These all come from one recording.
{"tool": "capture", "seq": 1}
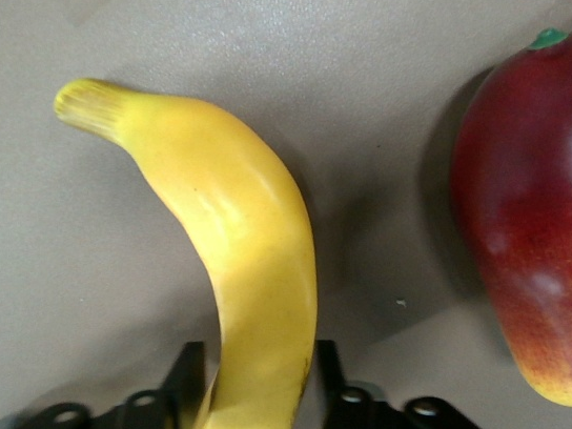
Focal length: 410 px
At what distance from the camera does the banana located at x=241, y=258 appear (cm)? 12.3 cm
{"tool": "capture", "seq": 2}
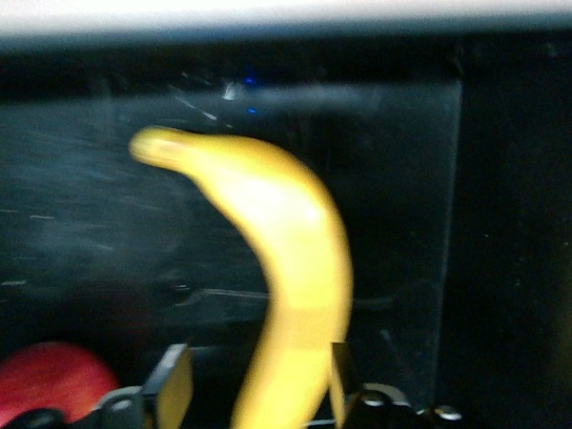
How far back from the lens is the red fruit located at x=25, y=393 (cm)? 18.6 cm
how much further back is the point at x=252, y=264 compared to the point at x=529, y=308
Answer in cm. 6.4 cm
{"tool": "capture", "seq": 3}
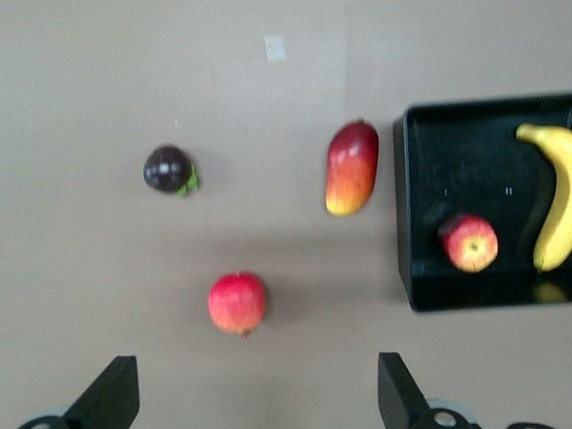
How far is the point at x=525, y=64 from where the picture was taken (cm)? 51.7 cm
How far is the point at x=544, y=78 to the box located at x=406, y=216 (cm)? 26.8 cm
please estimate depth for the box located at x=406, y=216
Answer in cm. 47.0 cm
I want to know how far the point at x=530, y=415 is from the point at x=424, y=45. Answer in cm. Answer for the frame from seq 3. 55.7 cm
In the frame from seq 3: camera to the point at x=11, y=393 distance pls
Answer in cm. 63.7 cm
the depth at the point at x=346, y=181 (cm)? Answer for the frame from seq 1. 15.1 cm
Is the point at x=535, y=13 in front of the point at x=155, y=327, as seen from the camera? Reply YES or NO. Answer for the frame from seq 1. YES
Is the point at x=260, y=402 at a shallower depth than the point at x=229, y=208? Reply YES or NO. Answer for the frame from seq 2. NO
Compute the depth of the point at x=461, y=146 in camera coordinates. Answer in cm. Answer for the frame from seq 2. 20.6 cm
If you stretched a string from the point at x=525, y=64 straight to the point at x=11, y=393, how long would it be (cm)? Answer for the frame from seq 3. 88.6 cm
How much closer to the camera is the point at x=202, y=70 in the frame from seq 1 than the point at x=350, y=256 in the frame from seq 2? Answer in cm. 8.8 cm
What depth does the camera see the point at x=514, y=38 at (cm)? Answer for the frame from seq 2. 13.4 cm
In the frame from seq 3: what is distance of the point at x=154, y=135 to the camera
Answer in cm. 55.0 cm
